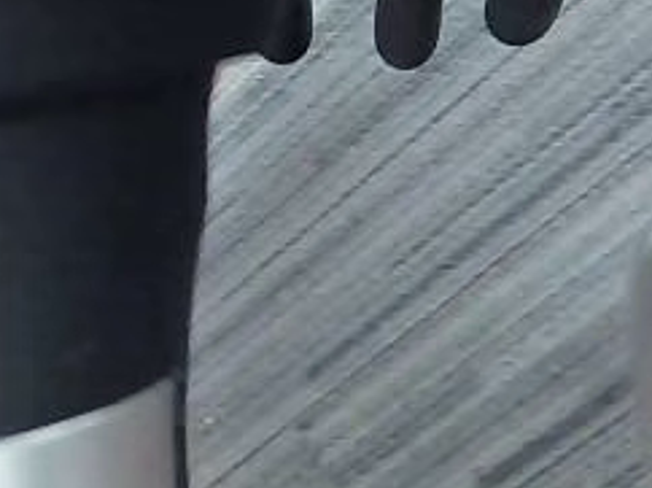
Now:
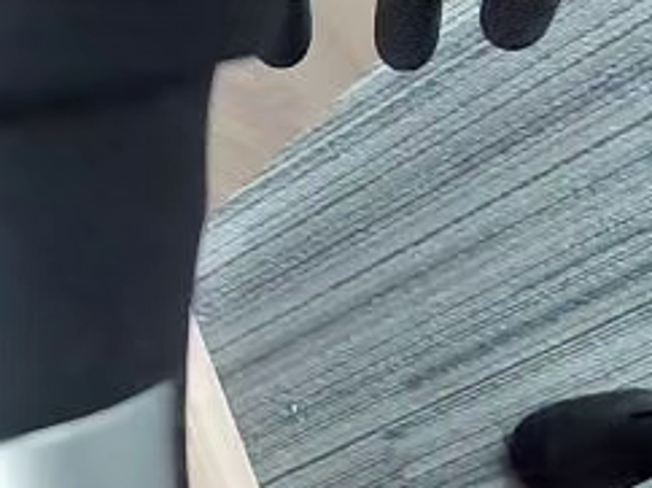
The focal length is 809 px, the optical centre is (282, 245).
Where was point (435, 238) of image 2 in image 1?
[309, 234]
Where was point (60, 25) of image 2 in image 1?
on the gripper
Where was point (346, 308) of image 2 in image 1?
[241, 315]
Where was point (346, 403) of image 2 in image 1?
[257, 405]
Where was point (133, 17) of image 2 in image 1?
on the gripper
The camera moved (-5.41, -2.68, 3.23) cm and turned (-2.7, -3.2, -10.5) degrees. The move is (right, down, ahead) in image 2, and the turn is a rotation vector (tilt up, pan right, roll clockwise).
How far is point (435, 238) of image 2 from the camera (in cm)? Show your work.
In image 1: (309, 234)
Lens distortion: small
Corrected for the turn = (309, 234) rotated by (2.7, 3.2, 10.5) degrees = (359, 205)
Shift in x = 359 - 435 = -76 px
Pixels from centre = 359 - 282 = 77 px
Depth = (focal length * move right - pixels from centre * move ahead) / shift = (809 * (-5.41) - 77 * 3.23) / (-76) = (-4376.69 - 248.71) / (-76) = -4625.4 / (-76) = 60.9 cm
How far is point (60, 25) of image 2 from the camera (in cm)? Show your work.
In image 1: it moves with the camera, so can't triangulate
Estimated depth ~ 4.8 cm
